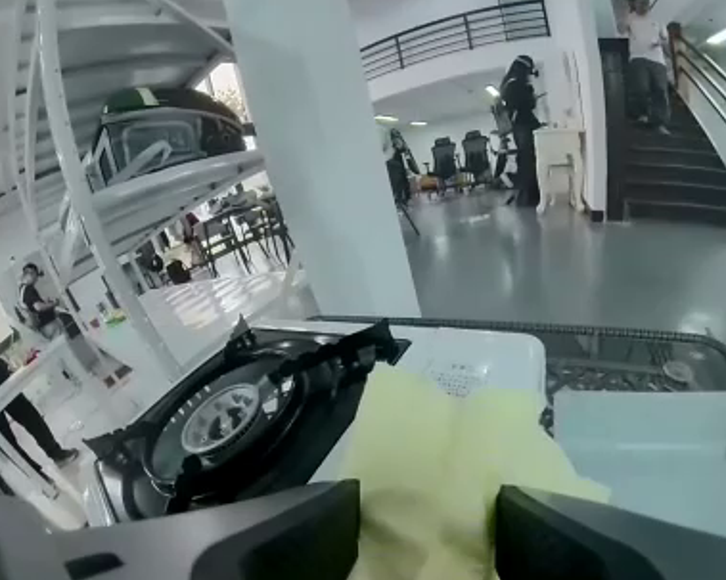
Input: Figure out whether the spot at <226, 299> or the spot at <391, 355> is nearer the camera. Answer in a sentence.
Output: Weighing the spot at <391, 355> against the spot at <226, 299> for camera distance, the nearer is the spot at <391, 355>.
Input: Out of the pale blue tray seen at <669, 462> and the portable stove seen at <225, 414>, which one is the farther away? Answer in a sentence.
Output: Between the pale blue tray seen at <669, 462> and the portable stove seen at <225, 414>, the object deeper in the scene is the portable stove.
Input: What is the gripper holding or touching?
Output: A pale yellow cloth
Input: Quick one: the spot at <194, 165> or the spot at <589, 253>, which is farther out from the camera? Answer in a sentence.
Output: Given the spot at <589, 253> and the spot at <194, 165>, the farther one from the lens is the spot at <589, 253>.
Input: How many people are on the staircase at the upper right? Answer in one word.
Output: One
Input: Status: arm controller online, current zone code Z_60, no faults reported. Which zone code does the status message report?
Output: Z_60
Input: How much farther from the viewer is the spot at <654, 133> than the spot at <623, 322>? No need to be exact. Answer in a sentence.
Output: With the spot at <623, 322> set to zero depth, the spot at <654, 133> sits at 0.74 meters.
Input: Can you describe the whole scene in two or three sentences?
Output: A gripper is working at a table with a portable stove in a large, bright indoor space with a shiny grey floor. A thick white pillar stands behind the table, with white metal racks to the left and dark stairs to the right. Several people and some black office chairs can be seen in the background.
